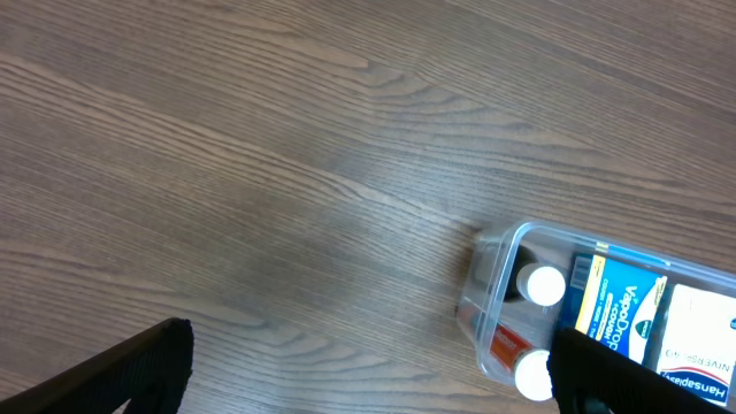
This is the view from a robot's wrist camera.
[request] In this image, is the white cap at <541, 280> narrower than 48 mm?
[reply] Yes
